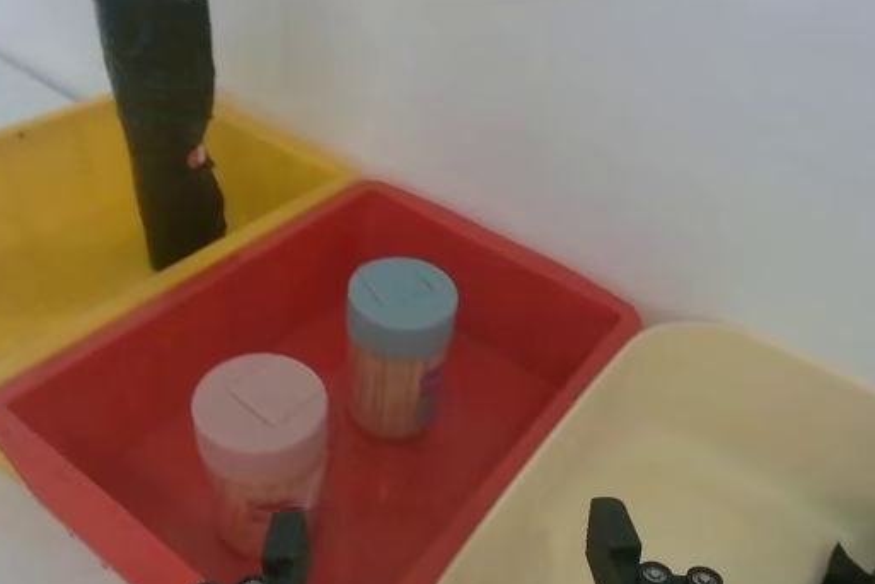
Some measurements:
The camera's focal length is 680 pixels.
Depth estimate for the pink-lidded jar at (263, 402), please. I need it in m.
About 0.249m from the camera.
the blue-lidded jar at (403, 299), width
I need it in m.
Maybe 0.044m.
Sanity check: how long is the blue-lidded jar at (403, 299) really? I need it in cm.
About 8.9cm, I think.
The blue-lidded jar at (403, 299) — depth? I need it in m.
It's about 0.298m away.
